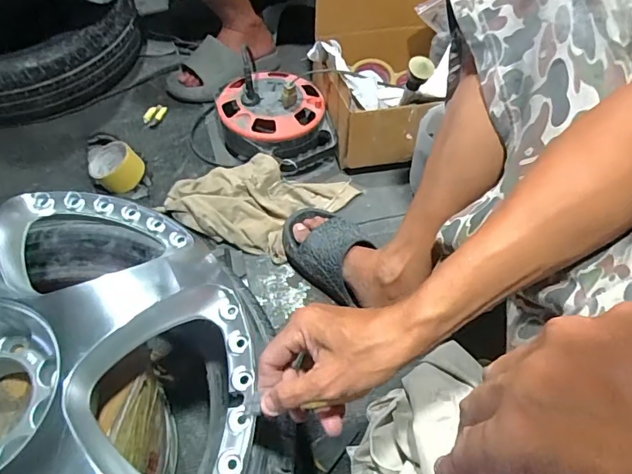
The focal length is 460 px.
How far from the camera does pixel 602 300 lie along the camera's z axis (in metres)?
0.306

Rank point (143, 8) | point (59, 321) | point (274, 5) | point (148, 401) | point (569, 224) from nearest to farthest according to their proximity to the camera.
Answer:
1. point (569, 224)
2. point (59, 321)
3. point (148, 401)
4. point (274, 5)
5. point (143, 8)

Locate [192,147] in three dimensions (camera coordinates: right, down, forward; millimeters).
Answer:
(-249, -180, 928)

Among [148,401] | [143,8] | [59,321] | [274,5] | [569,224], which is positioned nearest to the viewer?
[569,224]

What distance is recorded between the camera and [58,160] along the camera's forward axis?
89.9 cm

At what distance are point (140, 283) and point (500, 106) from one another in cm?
40.3

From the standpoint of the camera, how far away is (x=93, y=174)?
85.3cm

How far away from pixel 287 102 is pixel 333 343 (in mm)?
619

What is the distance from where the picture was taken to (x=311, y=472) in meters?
0.571

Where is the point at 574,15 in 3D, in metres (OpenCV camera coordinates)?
(0.231, -0.199, 0.412)

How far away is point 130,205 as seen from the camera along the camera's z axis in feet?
1.603

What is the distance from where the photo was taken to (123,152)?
85.6cm

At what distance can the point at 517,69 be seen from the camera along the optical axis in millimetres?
464

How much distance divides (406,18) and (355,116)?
0.318m

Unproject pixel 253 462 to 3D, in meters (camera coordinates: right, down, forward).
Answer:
(-0.057, 0.208, 0.422)

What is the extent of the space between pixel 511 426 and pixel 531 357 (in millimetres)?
23

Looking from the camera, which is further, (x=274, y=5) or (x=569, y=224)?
(x=274, y=5)

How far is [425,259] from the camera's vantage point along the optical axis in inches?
23.30

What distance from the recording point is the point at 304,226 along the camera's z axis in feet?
2.403

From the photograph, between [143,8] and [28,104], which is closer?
[28,104]

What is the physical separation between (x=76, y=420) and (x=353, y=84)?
0.652 metres

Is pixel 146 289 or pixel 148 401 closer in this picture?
pixel 146 289

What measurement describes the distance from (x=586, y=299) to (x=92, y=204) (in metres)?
0.471
